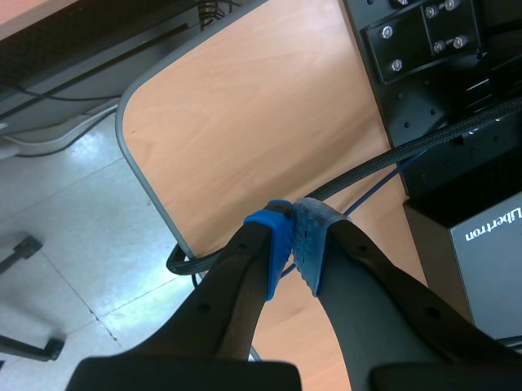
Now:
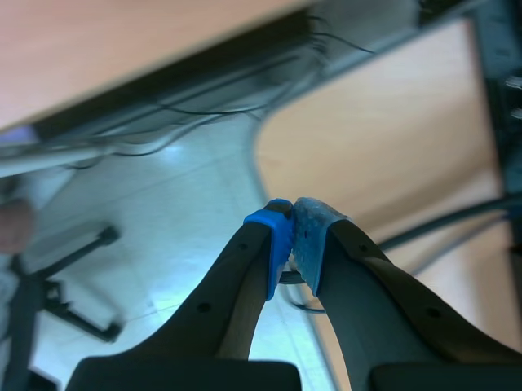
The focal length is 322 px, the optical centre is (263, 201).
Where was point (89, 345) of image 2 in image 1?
[29, 367]
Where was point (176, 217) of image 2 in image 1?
[103, 215]
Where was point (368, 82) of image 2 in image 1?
[236, 43]
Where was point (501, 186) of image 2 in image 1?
[387, 141]
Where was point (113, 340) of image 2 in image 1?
[56, 356]
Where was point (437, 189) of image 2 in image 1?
[328, 151]
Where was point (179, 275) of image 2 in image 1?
[117, 276]
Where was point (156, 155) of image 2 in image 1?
[66, 151]
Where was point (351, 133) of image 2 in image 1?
[229, 101]
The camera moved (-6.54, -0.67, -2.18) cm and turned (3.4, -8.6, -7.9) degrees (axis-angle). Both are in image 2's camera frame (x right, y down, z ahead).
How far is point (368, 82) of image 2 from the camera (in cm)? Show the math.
In image 1: (236, 43)
Lens distortion: small
Without the rotation = (236, 43) rotated by (-3.4, 8.6, 7.9) degrees = (305, 67)
Parallax in x = 305 - 368 = -63 px
Pixels from centre = 305 - 263 = 42 px
Depth = (focal length · move right - pixels from centre · move ahead) / parallax = (322 · (-6.54) - 42 · (-2.18)) / (-63) = (-2105.88 - (-91.56)) / (-63) = -2014.32 / (-63) = 32.0 cm
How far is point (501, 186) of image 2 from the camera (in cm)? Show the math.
In image 1: (387, 141)
Lens distortion: small
Without the rotation = (387, 141) rotated by (-3.4, 8.6, 7.9) degrees = (451, 179)
Parallax in x = 451 - 501 = -50 px
Pixels from centre = 451 - 263 = 188 px
Depth = (focal length · move right - pixels from centre · move ahead) / parallax = (322 · (-6.54) - 188 · (-2.18)) / (-50) = (-2105.88 - (-409.84)) / (-50) = -1696.04 / (-50) = 33.9 cm
